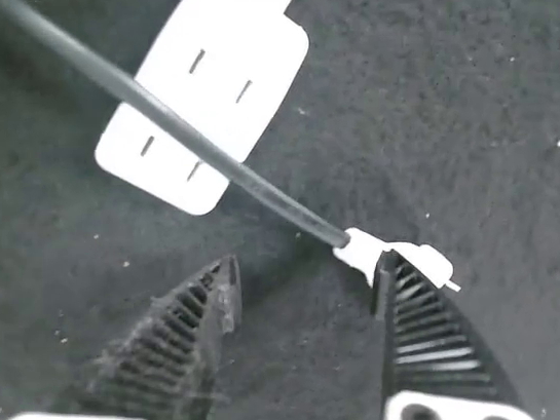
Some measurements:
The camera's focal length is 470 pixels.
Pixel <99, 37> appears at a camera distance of 11.0 cm.
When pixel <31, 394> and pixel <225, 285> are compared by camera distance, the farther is pixel <31, 394>.
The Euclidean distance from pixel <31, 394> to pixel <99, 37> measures 11.4 cm.
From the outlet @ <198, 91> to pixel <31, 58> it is 4.0 cm.
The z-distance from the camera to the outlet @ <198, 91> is 11.0 cm.
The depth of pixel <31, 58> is 10.9 cm.
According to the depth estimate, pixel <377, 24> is 12.0 cm from the camera.
